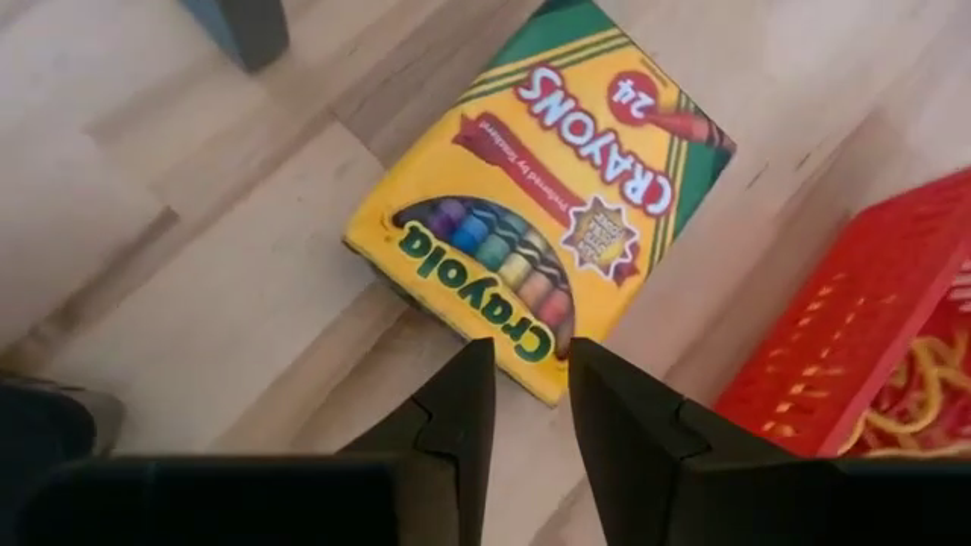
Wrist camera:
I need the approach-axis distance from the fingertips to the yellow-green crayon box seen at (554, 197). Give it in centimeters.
That'd be 3.5 cm.
